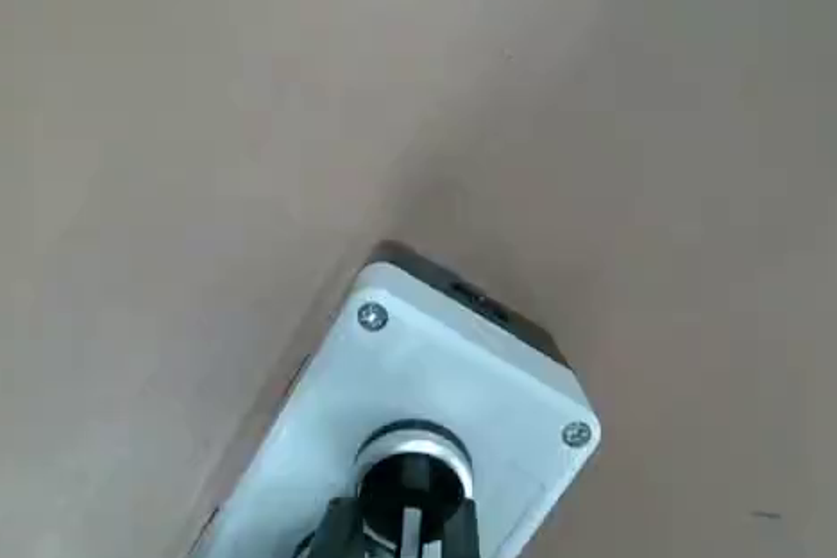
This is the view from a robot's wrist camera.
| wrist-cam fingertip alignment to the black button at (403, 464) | 0.1 cm left / 1.4 cm up |
